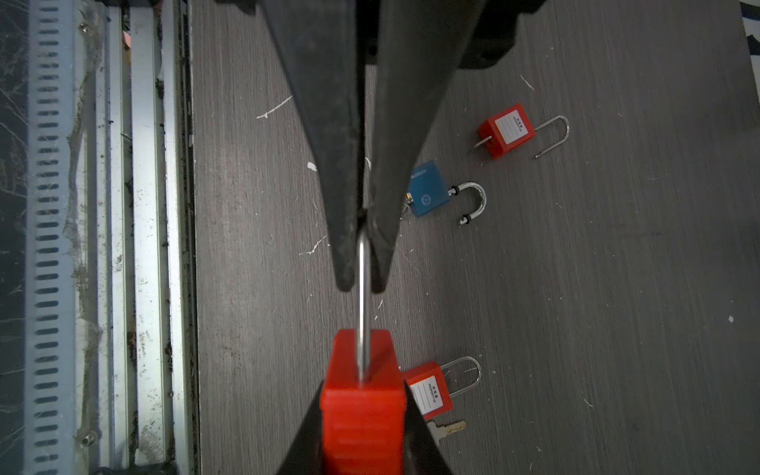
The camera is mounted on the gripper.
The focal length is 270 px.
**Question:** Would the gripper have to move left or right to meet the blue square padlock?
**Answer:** right

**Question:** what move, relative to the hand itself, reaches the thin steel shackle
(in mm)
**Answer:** right: 0, up: 38 and back: 5

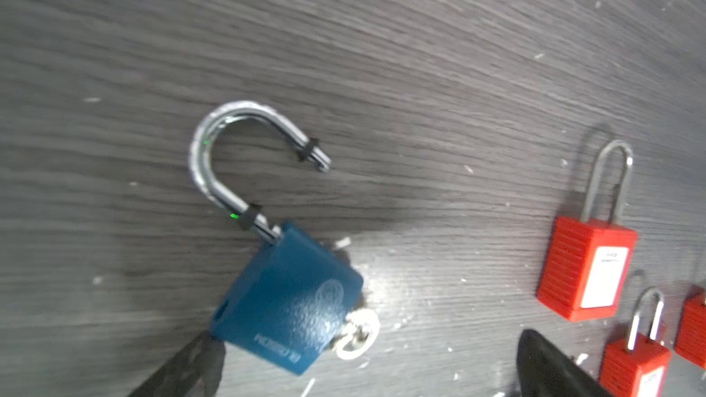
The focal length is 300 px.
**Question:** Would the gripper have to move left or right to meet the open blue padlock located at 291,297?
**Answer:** left

